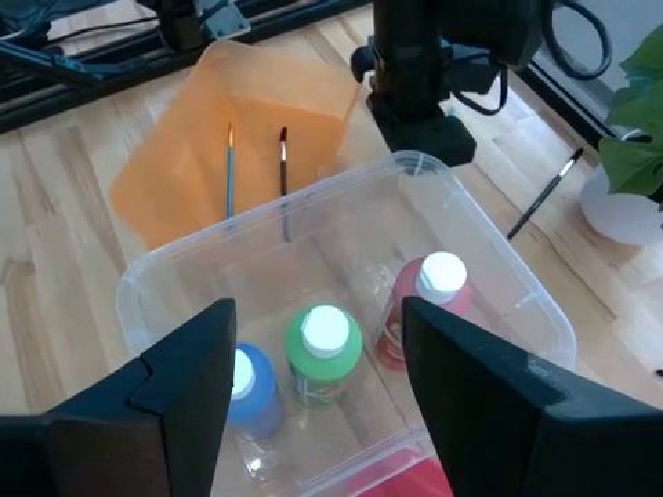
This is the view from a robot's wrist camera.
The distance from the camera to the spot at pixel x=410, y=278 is 307 millimetres.
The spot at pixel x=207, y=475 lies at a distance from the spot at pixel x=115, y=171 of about 503 millimetres.
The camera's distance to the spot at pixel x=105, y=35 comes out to 608 millimetres.
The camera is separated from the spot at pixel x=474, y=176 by 530 millimetres.
